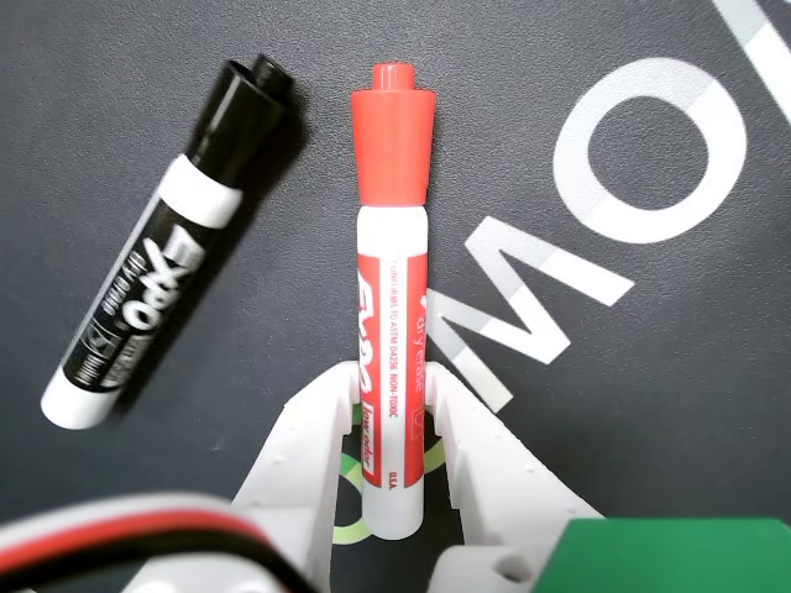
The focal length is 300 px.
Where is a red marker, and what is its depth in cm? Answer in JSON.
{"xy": [391, 114], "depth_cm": 7.2}
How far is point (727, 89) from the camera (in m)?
0.068
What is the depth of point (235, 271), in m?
0.102
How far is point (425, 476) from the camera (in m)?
0.122
